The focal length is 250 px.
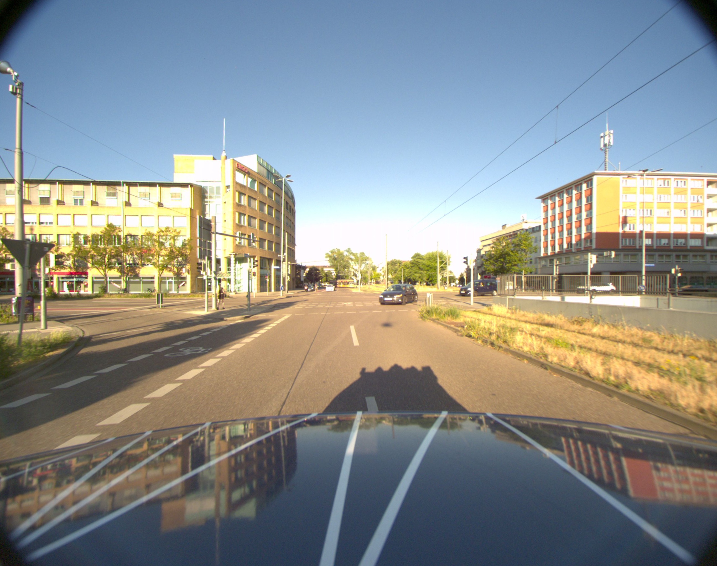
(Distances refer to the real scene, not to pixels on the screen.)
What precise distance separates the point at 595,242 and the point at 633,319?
183ft

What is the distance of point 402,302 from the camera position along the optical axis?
17.2 meters

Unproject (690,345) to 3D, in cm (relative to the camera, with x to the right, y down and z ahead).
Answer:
(768, 138, 586)

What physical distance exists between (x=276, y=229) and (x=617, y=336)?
175ft

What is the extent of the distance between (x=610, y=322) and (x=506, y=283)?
5349mm

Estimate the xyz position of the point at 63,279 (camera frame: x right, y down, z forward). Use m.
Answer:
(-51.99, -1.03, 44.17)

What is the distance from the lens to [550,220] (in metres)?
58.0

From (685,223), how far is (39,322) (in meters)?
88.2

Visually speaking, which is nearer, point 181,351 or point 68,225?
point 181,351

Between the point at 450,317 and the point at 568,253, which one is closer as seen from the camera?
the point at 450,317

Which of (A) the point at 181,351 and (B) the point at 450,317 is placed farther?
(B) the point at 450,317

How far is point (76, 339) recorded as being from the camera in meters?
8.33

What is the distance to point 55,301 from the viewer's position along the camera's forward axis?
26.2 metres

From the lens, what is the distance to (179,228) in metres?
44.9

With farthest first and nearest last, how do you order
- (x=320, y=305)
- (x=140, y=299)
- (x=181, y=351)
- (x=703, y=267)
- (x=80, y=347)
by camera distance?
(x=703, y=267), (x=140, y=299), (x=320, y=305), (x=80, y=347), (x=181, y=351)

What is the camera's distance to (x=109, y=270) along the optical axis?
44.3 meters

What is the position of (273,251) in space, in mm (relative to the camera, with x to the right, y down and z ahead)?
(-17606, -7119, 51535)

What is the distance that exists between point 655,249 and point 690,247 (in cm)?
798

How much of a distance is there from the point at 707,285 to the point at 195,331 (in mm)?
83926

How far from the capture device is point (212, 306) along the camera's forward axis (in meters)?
20.2

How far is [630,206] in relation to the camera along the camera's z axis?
48193 mm

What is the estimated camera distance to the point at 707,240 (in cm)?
5040

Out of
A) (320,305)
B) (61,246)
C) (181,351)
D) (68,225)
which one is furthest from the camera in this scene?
(68,225)
